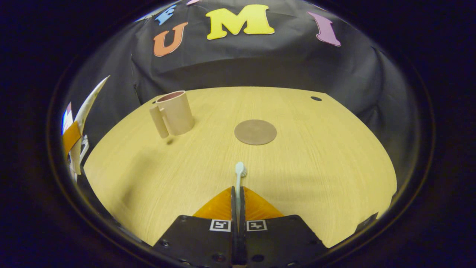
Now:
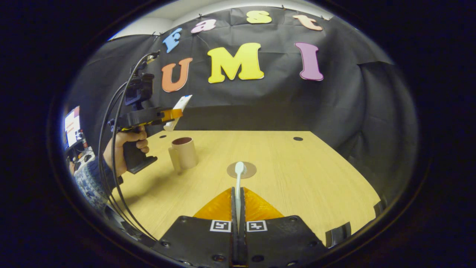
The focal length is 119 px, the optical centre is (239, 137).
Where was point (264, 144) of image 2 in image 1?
[278, 102]
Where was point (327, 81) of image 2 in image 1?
[345, 48]
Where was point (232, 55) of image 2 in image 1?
[236, 13]
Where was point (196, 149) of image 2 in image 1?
[192, 109]
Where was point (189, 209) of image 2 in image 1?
[181, 197]
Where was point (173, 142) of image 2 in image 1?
[160, 100]
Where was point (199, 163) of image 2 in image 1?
[197, 126]
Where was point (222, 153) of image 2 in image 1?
[226, 112]
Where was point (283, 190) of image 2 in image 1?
[315, 162]
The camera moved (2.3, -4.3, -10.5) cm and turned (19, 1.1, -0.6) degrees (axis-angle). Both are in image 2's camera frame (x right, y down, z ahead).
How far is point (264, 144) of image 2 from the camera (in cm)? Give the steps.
Match in image 1: (278, 102)
Lens distortion: too large to triangulate
Estimated depth ≈ 54.8 cm
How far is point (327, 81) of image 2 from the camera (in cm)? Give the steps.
Match in image 1: (345, 48)
Lens distortion: too large to triangulate
Estimated depth ≈ 49.0 cm
